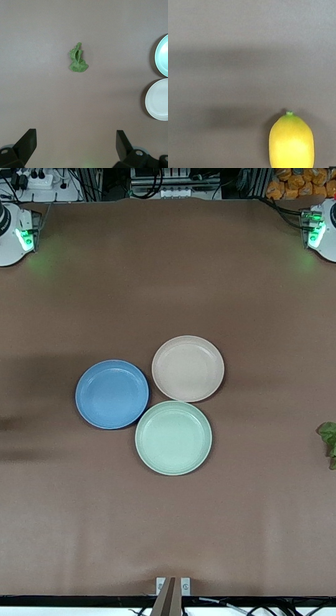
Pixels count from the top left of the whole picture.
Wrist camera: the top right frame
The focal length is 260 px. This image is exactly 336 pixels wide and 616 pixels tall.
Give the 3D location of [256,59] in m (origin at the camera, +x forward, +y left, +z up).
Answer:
(0.362, -0.006, 0.034)

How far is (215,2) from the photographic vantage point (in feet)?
1.161

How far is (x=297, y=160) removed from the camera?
0.321 meters

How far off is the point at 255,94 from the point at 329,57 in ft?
0.378

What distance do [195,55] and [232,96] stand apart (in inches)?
3.10

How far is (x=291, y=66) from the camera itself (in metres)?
0.358

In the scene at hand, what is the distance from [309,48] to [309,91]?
60mm

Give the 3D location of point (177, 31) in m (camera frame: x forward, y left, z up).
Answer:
(0.368, 0.104, 0.073)

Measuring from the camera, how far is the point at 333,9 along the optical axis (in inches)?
13.24

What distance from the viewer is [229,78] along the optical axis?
0.373 m

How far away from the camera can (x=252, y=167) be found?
395 millimetres

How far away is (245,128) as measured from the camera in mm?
384

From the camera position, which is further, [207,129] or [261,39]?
[207,129]

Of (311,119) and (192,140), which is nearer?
(311,119)

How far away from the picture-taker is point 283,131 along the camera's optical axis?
33.1cm

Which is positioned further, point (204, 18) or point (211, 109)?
point (211, 109)

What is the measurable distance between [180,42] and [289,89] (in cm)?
16.7
